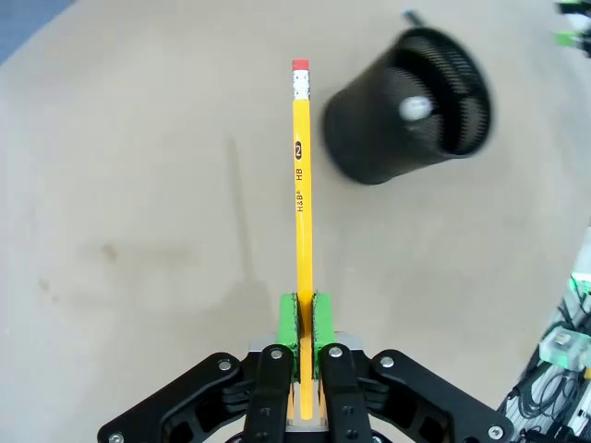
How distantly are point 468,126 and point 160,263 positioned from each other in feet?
0.714

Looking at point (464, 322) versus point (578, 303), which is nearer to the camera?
point (464, 322)

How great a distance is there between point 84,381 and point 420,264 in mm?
279

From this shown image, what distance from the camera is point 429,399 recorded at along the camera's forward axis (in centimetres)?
8.1

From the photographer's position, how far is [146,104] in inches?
8.31

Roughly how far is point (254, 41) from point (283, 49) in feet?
0.078

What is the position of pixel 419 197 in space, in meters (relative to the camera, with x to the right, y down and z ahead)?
(0.107, -0.022, 0.271)

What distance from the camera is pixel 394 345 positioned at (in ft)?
0.846

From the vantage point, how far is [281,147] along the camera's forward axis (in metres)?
0.238

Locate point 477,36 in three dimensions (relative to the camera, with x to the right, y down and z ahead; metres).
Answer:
(0.219, -0.223, 0.312)

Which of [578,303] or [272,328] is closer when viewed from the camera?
[272,328]

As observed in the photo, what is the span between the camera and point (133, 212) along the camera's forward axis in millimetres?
206

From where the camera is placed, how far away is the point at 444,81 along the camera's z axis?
7.53 inches

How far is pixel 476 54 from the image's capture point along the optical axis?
1.011 feet

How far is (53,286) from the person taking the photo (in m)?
0.186

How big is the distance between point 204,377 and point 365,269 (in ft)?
0.590

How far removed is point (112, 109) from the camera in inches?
8.01

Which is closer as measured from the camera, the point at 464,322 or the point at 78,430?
the point at 78,430

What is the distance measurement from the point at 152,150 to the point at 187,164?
0.088 feet

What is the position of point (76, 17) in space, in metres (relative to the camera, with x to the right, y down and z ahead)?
(-0.177, -0.167, 0.193)

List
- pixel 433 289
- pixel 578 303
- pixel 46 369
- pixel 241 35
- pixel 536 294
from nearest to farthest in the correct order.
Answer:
pixel 46 369
pixel 241 35
pixel 433 289
pixel 536 294
pixel 578 303

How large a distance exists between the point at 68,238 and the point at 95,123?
82 millimetres

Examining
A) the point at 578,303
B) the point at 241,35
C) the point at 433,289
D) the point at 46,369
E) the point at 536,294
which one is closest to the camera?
the point at 46,369
